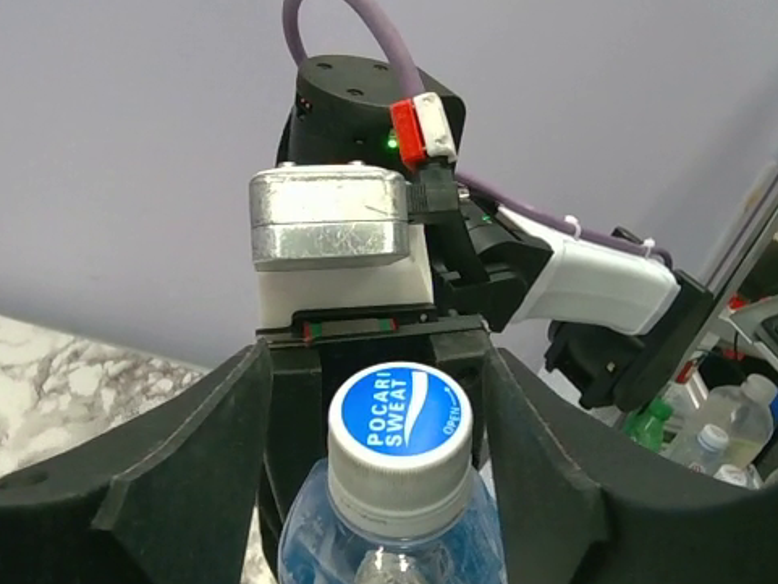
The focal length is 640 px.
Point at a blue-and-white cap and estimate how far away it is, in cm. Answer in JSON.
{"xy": [401, 474], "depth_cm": 11.9}
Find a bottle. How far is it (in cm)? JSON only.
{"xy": [739, 410], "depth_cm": 85.1}
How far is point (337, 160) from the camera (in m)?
0.24
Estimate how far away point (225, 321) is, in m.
0.90
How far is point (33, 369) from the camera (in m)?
0.81
